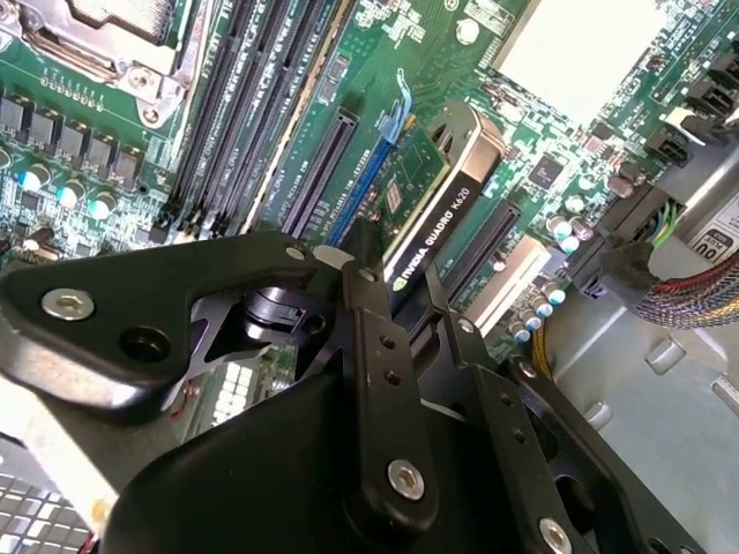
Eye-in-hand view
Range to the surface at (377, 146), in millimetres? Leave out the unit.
187
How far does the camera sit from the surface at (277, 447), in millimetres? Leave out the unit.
66
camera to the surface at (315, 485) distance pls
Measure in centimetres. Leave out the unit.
6.4
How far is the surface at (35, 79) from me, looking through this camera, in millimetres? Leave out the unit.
167
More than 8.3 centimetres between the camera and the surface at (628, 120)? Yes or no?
yes
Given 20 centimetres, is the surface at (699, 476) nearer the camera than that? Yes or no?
yes
